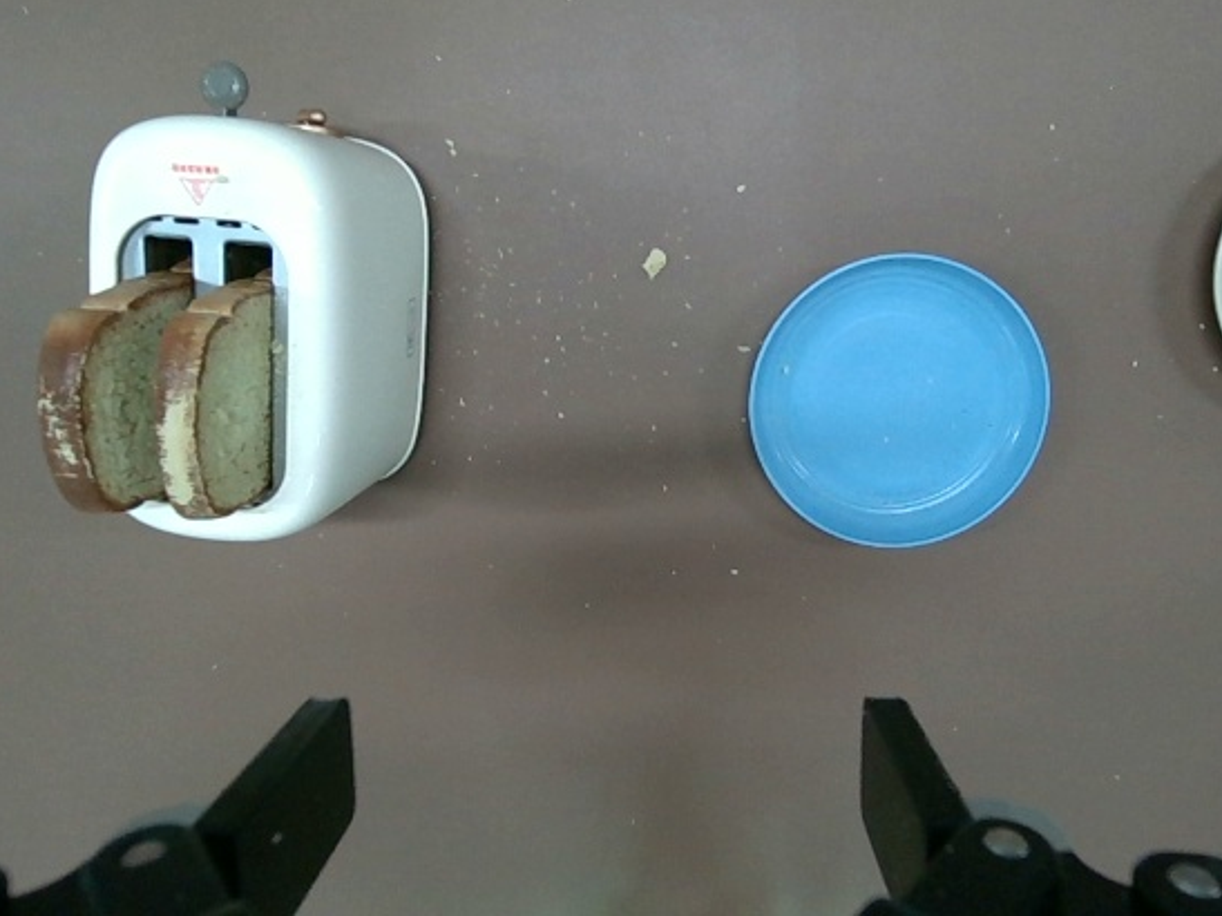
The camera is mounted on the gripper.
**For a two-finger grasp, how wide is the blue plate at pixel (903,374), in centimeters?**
approx. 19.7 centimeters

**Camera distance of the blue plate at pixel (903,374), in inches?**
approx. 23.2 inches

